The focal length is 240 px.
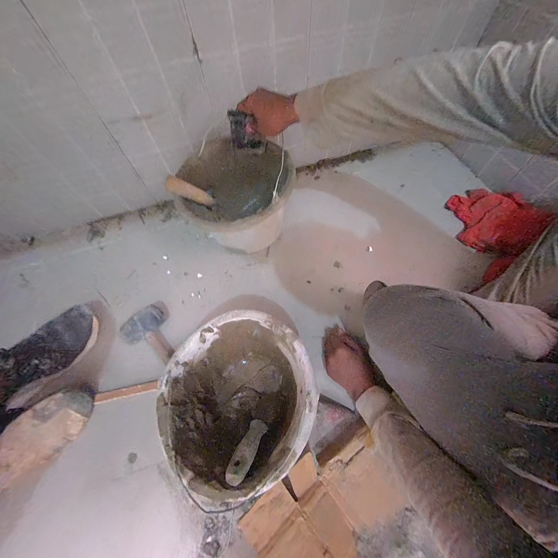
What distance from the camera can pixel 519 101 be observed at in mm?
234

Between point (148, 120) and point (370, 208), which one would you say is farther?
point (370, 208)

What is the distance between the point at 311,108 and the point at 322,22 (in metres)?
0.311

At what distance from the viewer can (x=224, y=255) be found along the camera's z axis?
0.691m

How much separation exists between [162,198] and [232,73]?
1.320 feet

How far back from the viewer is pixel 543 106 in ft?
0.727

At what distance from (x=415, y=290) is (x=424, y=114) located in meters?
0.283

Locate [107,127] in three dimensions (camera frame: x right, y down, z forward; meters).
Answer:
(-0.412, -0.364, 0.581)

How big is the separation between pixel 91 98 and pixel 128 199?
0.896ft

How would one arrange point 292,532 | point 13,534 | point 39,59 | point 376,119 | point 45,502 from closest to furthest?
1. point 376,119
2. point 292,532
3. point 39,59
4. point 13,534
5. point 45,502

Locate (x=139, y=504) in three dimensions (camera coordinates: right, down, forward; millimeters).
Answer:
(-388, 627, 673)

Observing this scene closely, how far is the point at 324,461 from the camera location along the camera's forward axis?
45.2 centimetres

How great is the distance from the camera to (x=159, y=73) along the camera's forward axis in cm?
51.6

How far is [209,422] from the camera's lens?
43.8cm

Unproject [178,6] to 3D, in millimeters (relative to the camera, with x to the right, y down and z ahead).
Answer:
(-190, -513, 456)

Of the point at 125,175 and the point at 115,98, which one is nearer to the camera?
the point at 115,98

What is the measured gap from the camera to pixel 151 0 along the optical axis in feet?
1.440

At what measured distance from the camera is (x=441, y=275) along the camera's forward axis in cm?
61.3

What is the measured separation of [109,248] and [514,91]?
892mm

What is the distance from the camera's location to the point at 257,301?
2.035ft

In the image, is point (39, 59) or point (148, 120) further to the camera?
point (148, 120)

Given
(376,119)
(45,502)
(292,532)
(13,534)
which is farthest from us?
(45,502)

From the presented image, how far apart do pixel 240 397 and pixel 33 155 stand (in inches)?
29.66
